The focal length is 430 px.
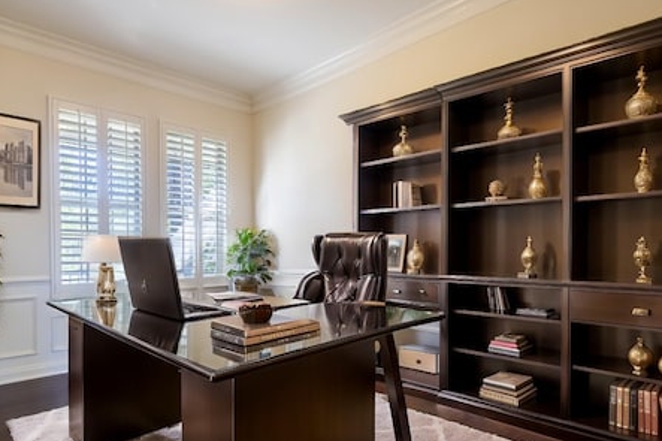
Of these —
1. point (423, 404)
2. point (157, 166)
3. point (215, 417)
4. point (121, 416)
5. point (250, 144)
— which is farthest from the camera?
point (250, 144)

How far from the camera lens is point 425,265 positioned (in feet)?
11.2

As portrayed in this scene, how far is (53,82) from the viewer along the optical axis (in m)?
3.75

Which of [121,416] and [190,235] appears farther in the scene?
[190,235]

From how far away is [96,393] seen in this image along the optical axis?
2128 millimetres

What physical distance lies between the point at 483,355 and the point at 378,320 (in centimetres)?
140

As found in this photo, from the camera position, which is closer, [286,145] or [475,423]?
[475,423]

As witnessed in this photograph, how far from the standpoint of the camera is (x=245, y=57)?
417 centimetres

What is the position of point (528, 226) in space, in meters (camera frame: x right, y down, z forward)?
(1.32, 0.05, 2.90)

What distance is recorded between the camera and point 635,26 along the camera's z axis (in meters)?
2.21

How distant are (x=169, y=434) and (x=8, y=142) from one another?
8.84 feet

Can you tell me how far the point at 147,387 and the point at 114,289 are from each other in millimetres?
587

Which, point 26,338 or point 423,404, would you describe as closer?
point 423,404

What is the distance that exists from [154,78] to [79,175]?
1.23m

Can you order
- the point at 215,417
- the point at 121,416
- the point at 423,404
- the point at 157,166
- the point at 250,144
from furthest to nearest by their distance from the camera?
the point at 250,144
the point at 157,166
the point at 423,404
the point at 121,416
the point at 215,417

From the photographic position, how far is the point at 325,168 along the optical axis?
14.1ft

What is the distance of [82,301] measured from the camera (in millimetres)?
2397

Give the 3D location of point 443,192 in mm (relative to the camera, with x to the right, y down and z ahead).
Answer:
(788, -192, 3045)

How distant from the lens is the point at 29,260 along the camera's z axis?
11.6 ft

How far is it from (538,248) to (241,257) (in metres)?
2.95

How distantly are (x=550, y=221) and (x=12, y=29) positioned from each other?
4.29 metres

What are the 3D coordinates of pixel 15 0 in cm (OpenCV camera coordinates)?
(-227, -157, 321)

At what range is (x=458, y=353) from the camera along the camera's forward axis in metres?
2.97
